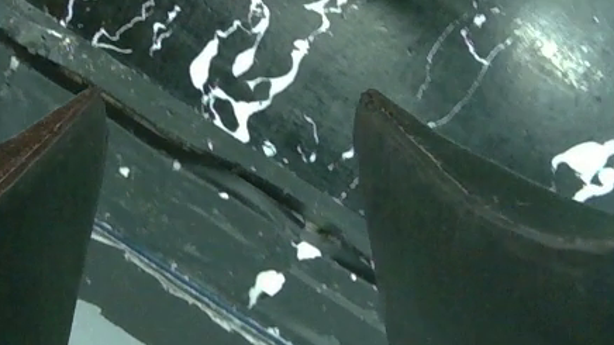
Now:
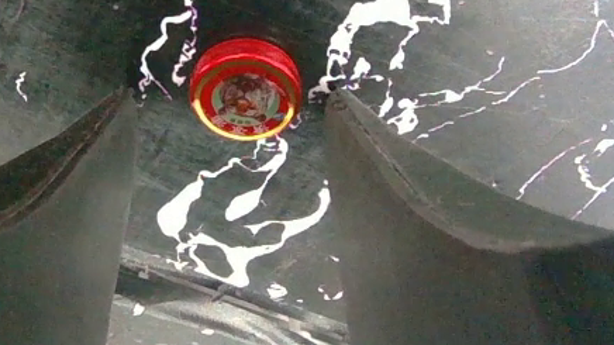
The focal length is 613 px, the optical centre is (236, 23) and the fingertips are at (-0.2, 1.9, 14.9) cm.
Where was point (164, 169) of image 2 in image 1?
[195, 27]
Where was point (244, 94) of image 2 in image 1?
out of view
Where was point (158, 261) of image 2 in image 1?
[190, 112]
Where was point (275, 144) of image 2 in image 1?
[261, 10]
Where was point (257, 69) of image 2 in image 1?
out of view
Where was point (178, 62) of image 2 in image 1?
out of view
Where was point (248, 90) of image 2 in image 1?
out of view
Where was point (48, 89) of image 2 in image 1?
out of view
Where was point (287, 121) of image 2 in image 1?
out of view
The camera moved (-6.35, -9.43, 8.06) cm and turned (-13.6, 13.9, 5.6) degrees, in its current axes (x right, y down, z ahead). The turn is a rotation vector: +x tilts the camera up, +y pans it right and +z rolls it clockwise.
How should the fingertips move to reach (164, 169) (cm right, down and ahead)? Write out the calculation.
Match in image 1: (195, 27)
Lens distortion: small
Corrected for the turn = (195, 27) rotated by (13.6, -13.9, -5.6) degrees = (29, -113)
Parallax in y = -113 - 169 = -282 px
Pixels from centre = -113 - 23 = -136 px
Depth = (focal length * move down - pixels from centre * move ahead) / parallax = (613 * (-9.43) - (-136) * 8.06) / (-282) = (-5780.59 - (-1096.16)) / (-282) = -4684.43 / (-282) = 16.6 cm
Right of the camera = (x - centre x) * depth / focal length = (164 - 236) * 16.6 / 613 = -1.9 cm
Down from the camera = (y - centre y) * depth / focal length = (169 - 23) * 16.6 / 613 = 4.0 cm
Offset = (right, down, depth) - fingertips = (-1.9, 4.0, 16.6) - (-0.2, 1.9, 14.9) = (-1.7, 2.1, 1.7) cm
Between the fingers? no
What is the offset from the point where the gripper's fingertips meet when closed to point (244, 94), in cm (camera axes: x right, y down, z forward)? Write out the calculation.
Match in image 1: out of view, so can't triangulate
Depth ~ 14.1 cm
Right of the camera = (x - centre x) * depth / focal length = (244 - 236) * 14.1 / 613 = 0.2 cm
Down from the camera = (y - centre y) * depth / focal length = (94 - 23) * 14.1 / 613 = 1.6 cm
Offset = (right, down, depth) - fingertips = (0.2, 1.6, 14.1) - (-0.2, 1.9, 14.9) = (0.4, -0.3, -0.8) cm
Between the fingers? yes
